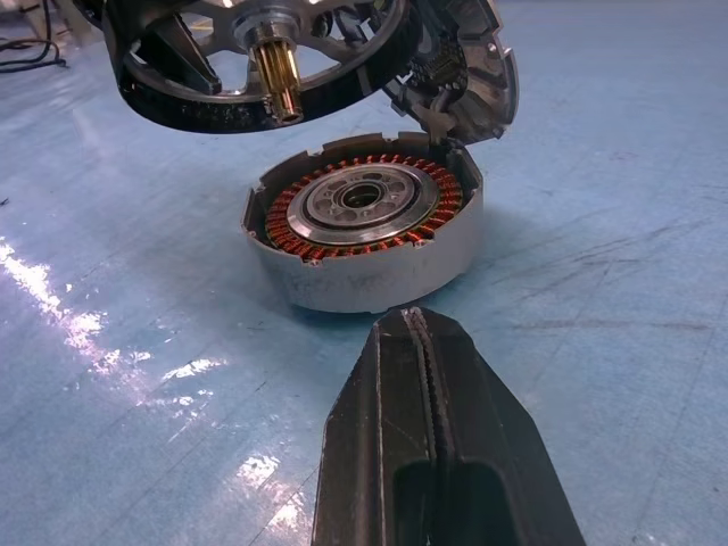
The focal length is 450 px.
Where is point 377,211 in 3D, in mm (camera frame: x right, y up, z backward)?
(7, 24, -170)

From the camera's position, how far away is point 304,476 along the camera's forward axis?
126 mm

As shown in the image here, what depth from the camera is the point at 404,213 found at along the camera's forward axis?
165mm

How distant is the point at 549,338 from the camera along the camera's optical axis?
145 mm

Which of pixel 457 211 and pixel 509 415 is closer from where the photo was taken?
pixel 509 415

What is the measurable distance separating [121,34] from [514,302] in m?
0.15

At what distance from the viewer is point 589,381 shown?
0.13m

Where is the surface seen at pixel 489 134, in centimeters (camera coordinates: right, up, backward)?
(4.7, 5.0, -16.1)

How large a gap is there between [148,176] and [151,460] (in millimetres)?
218

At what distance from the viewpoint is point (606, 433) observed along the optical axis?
0.393 feet

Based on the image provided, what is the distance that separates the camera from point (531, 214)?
195mm

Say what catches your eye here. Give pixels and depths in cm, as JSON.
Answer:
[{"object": "motor housing", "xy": [362, 233], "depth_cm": 16.1}, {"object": "lid", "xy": [469, 68], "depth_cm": 14.4}]

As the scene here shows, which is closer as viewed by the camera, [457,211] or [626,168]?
[457,211]

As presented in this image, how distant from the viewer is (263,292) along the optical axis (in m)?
0.19

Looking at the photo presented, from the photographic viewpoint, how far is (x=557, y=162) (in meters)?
0.22

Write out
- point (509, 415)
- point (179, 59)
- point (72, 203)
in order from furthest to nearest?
point (72, 203), point (179, 59), point (509, 415)

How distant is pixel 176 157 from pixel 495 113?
24.3 cm

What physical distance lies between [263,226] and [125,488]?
10.0 cm
